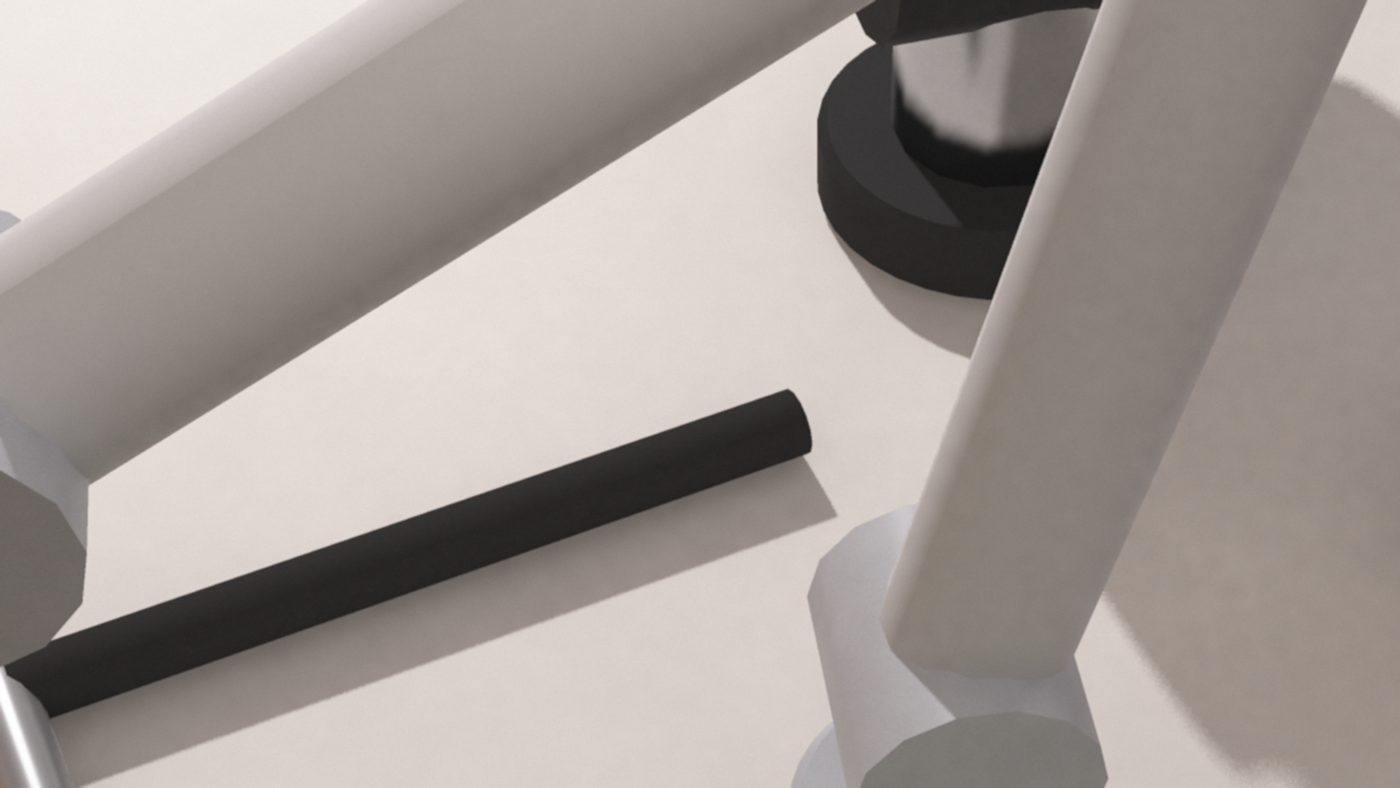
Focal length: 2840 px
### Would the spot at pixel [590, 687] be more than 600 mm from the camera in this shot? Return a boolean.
True

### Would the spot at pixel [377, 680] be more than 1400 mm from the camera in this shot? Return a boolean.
False

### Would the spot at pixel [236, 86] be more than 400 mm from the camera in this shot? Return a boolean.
True

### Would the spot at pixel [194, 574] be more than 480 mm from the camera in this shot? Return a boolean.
True

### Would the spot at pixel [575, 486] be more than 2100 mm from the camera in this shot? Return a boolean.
False

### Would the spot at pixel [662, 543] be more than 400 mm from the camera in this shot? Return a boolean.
True

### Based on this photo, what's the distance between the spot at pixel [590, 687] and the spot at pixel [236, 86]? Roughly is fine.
Roughly 386 mm

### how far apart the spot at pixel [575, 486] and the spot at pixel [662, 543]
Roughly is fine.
Roughly 39 mm

